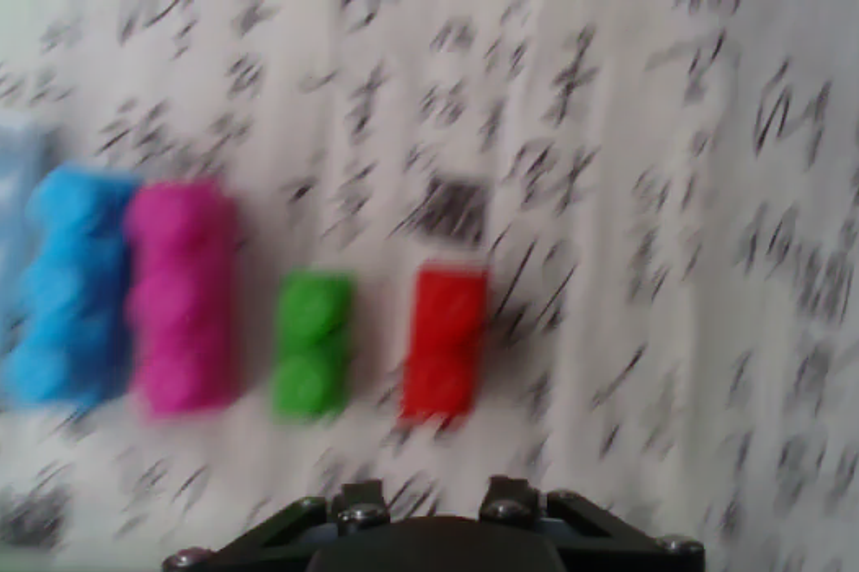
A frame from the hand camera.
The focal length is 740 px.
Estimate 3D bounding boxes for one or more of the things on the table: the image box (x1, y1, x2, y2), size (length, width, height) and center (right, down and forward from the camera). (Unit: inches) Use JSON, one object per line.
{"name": "blue toy brick", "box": [3, 165, 140, 409], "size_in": [3.6, 1.5, 2.2], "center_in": [-5.6, 0.1, 12.4]}
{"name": "magenta toy brick", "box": [126, 181, 238, 417], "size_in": [3.5, 2.0, 2.2], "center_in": [-4.2, 0.2, 12.4]}
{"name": "green toy brick", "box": [273, 271, 354, 418], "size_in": [2.4, 1.2, 1.5], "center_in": [-2.0, 1.0, 12.9]}

